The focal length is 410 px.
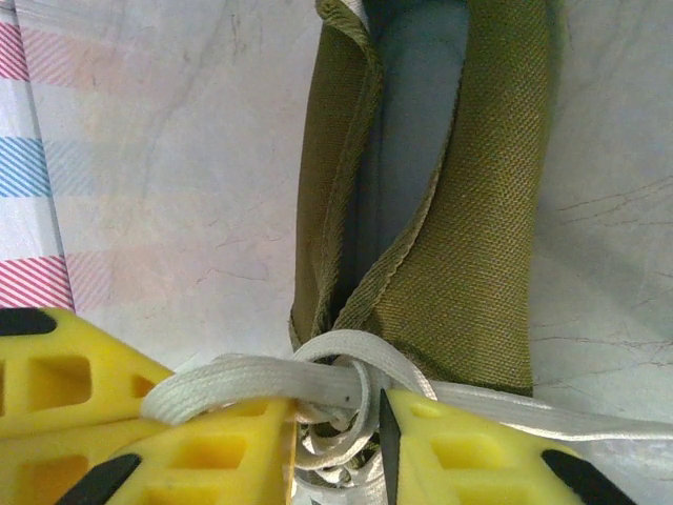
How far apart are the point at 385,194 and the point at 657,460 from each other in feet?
0.37

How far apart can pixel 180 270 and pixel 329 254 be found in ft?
0.74

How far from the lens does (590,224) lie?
125 millimetres

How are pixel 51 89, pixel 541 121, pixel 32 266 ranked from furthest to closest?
pixel 32 266 → pixel 51 89 → pixel 541 121

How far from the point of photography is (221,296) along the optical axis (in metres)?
0.28

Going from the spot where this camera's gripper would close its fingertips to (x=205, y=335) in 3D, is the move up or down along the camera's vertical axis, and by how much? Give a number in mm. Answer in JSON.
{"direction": "down", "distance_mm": 24}

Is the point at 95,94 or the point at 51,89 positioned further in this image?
the point at 51,89

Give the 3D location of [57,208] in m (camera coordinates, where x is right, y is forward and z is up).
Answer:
(-0.361, 0.539, 0.059)

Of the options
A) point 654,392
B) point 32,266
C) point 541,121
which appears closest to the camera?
point 541,121

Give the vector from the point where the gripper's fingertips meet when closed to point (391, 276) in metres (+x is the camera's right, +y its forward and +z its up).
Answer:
(0.013, 0.008, 0.030)

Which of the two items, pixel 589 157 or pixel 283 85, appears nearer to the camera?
pixel 589 157

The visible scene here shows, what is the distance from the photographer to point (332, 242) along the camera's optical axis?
0.12m

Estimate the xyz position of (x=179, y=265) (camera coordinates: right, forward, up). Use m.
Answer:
(-0.117, 0.317, -0.009)

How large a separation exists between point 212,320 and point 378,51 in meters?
0.22

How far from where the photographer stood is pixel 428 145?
12.4 cm

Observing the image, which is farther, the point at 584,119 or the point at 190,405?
the point at 584,119

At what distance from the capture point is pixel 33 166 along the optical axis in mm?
591

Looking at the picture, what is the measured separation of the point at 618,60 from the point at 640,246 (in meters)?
0.05

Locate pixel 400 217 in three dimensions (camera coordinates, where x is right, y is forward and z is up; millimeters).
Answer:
(21, 127, 11)

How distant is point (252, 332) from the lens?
0.26 metres

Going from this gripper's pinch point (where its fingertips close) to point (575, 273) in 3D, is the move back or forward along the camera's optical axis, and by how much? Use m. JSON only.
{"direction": "forward", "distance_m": 0.037}

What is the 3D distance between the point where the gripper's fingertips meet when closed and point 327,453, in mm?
14

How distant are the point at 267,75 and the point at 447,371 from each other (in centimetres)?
18.2

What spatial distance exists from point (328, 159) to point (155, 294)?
27.7 cm

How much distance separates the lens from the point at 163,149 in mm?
311

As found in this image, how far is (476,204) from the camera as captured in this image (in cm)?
9.6

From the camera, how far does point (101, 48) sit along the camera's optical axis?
0.37 meters
